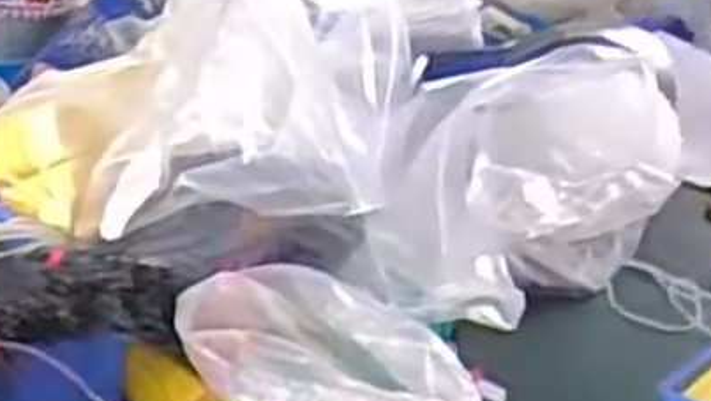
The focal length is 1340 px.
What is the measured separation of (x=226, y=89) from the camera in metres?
0.903

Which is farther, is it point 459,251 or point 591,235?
point 591,235

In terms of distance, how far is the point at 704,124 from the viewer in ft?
5.875

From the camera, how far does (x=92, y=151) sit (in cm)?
104.3

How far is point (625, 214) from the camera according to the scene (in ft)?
4.059

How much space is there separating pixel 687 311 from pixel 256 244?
475 mm

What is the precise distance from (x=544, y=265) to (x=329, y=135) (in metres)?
0.386

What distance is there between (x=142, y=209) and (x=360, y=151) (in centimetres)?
15.4

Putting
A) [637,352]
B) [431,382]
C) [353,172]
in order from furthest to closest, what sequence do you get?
[637,352]
[353,172]
[431,382]

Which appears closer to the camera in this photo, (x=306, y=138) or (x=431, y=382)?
(x=431, y=382)

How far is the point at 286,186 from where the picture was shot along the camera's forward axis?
868 mm

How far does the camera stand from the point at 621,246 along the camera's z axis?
124.6cm

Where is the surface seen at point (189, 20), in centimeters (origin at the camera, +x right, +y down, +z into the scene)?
(-13.3, -14.5, 107.0)

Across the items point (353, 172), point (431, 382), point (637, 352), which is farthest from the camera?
point (637, 352)

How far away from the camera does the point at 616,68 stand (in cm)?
100.7

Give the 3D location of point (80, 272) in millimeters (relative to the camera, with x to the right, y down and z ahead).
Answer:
(-170, 45, 817)

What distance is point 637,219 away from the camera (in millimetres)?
1240

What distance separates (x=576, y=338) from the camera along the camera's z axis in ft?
4.040

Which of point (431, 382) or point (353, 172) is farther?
point (353, 172)

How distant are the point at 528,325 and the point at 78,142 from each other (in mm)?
456

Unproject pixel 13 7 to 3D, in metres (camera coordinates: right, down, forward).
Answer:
(-0.359, -0.203, 1.372)

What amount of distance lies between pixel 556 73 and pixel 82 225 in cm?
37.0

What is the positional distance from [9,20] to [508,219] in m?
0.714
